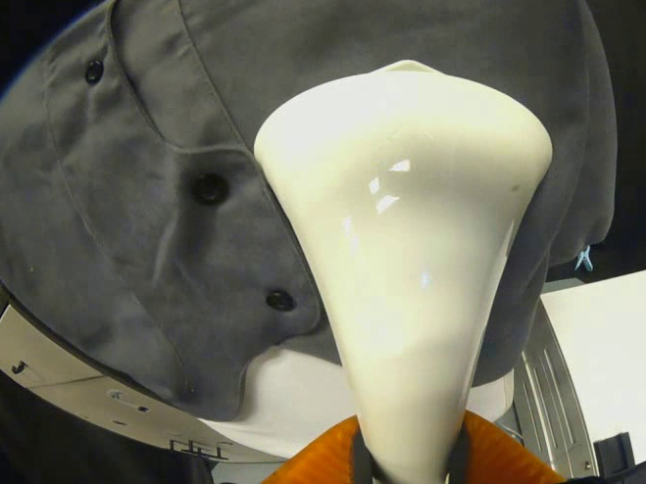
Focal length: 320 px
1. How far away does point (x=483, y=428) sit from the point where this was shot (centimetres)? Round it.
The range from the camera to point (x=483, y=428) is 9 cm.
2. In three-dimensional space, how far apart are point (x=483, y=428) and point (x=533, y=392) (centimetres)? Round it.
Point (x=483, y=428) and point (x=533, y=392) sit about 69 cm from each other.
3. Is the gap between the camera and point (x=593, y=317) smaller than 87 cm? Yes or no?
Yes.
